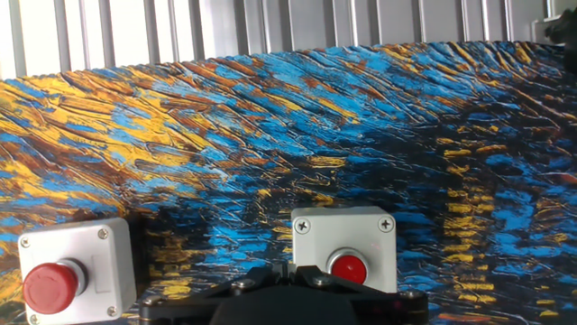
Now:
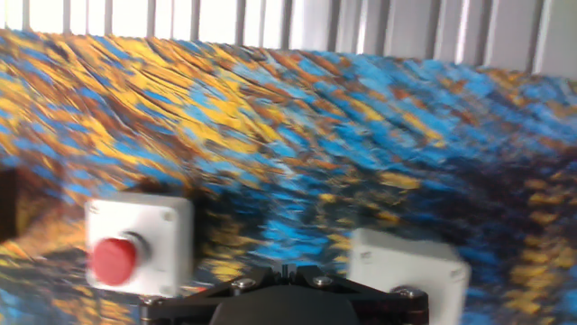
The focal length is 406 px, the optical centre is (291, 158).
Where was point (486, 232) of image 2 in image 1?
[415, 193]
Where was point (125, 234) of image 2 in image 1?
[61, 260]
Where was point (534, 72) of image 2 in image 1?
[422, 41]
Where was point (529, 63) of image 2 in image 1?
[417, 34]
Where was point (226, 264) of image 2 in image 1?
[175, 282]
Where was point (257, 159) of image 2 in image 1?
[190, 169]
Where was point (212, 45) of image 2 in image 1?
[128, 68]
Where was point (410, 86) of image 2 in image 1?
[319, 74]
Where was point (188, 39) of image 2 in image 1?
[103, 66]
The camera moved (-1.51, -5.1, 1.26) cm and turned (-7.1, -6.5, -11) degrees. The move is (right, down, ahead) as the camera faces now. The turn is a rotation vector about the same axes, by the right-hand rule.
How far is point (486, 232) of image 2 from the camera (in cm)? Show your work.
In image 1: (415, 193)
Lens distortion: small
With the camera's turn undone = (415, 193) rotated by (7.1, 6.5, 11) degrees = (462, 172)
Shift in y = 172 - 232 = -60 px
Pixels from centre = 172 - 158 = 14 px
Depth = (focal length · move down - pixels from centre · move ahead) / shift = (406 · (-5.1) - 14 · 1.26) / (-60) = (-2070.6 - 17.64) / (-60) = -2088.24 / (-60) = 34.8 cm
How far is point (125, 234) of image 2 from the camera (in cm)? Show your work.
In image 1: (61, 260)
Lens distortion: small
With the camera's turn undone = (61, 260) rotated by (7.1, 6.5, 11) degrees = (112, 166)
Shift in y = 166 - 234 = -68 px
Pixels from centre = 166 - 158 = 8 px
Depth = (focal length · move down - pixels from centre · move ahead) / shift = (406 · (-5.1) - 8 · 1.26) / (-68) = (-2070.6 - 10.08) / (-68) = -2080.68 / (-68) = 30.6 cm
